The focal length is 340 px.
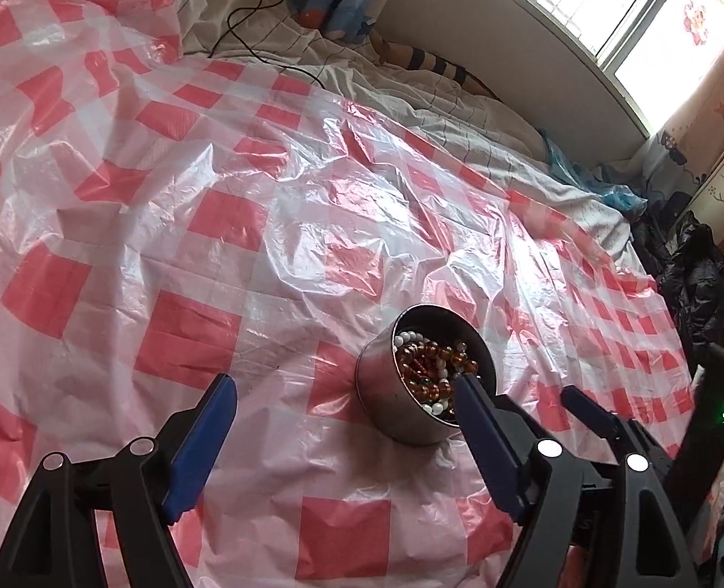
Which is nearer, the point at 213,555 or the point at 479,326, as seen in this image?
the point at 213,555

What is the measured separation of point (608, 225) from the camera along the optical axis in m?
0.77

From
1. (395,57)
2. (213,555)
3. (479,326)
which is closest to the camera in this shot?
(213,555)

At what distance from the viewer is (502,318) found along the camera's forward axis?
1.167 ft

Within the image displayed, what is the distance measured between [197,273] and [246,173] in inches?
4.92

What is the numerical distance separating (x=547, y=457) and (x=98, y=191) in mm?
303

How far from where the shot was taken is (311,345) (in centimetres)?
22.7

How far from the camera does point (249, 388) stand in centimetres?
19.1

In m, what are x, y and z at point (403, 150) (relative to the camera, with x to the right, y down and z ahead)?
(0.067, -0.222, 0.494)

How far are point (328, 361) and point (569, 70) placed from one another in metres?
1.19

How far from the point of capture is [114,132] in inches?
8.93

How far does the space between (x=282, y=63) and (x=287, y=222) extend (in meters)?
0.42

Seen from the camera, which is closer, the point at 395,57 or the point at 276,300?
the point at 276,300

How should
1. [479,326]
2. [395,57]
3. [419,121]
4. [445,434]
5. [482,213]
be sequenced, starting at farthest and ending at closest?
[395,57], [419,121], [482,213], [479,326], [445,434]

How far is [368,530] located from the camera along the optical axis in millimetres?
165

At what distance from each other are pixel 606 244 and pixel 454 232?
63.0 centimetres

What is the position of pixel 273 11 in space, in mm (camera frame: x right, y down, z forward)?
(-170, -572, 496)

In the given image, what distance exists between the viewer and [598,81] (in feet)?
2.59

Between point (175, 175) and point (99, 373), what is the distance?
6.66 inches

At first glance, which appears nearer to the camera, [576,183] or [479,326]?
[479,326]

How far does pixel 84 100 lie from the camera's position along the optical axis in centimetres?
18.7

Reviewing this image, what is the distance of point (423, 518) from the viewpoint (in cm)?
18.2

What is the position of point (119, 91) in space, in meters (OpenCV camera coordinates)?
(-0.253, -0.215, 0.244)
